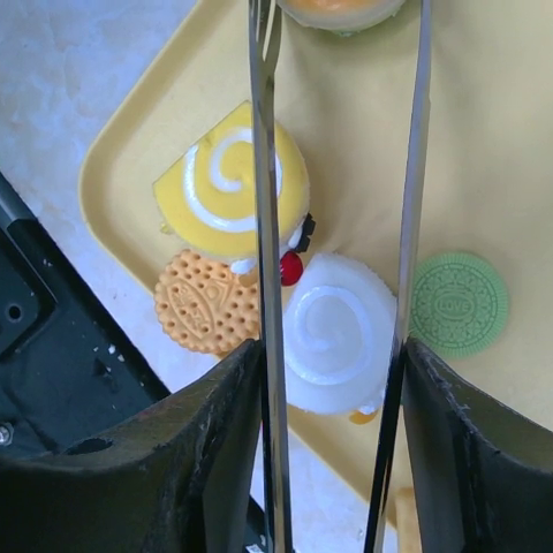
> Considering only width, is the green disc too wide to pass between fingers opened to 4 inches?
No
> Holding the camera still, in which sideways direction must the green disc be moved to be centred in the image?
Left
